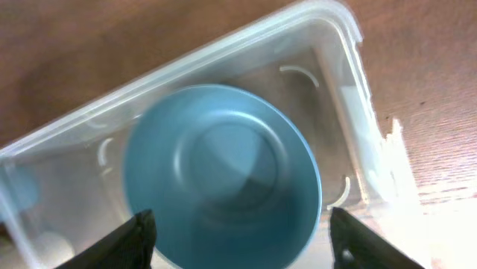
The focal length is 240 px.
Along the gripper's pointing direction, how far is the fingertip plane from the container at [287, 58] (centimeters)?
16.2 centimeters

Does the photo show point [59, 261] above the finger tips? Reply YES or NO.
NO

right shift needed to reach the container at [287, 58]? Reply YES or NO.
YES

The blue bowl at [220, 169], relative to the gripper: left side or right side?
Left

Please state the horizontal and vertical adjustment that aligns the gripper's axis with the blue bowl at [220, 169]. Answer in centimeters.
1.7 centimeters left, 6.5 centimeters down

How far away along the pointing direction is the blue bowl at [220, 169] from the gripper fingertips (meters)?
0.138 meters

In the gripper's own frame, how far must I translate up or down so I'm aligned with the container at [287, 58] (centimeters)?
4.1 centimeters up

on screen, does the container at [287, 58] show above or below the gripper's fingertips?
Above

